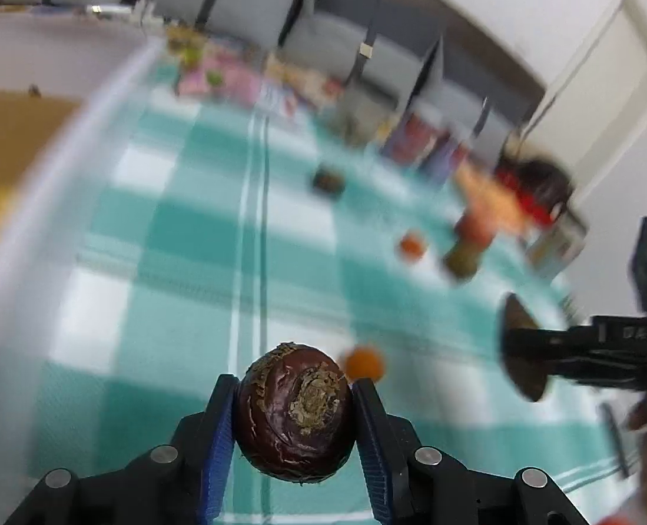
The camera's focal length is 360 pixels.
The point at (470, 193) closer than the point at (125, 387)?
no

From the viewpoint of this shot, is the point at (583, 285) under 450 centimetres away?
yes

So how far is the point at (496, 76) from the point at (331, 481)? Use a full sentence.
The distance from the point at (496, 76) to the point at (331, 481) is 181.8 centimetres.

